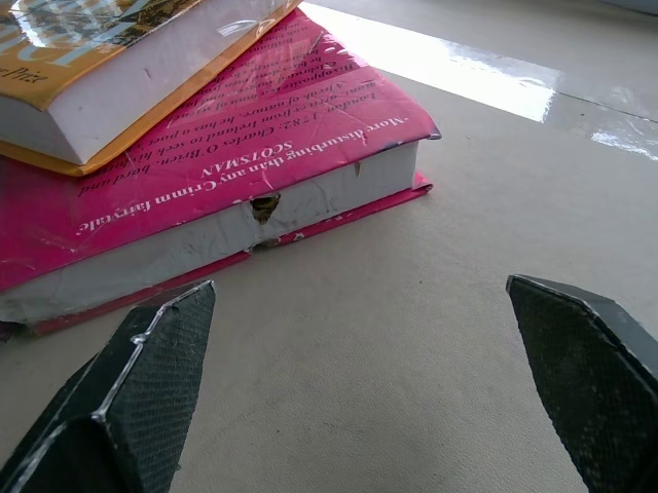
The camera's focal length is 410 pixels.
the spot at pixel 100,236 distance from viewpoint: 0.12 m
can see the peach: no
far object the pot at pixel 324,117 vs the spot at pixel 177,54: can't see any pot
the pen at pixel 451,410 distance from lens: no pen visible
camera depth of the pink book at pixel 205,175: 0.14 m
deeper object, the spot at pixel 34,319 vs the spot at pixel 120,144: the spot at pixel 120,144
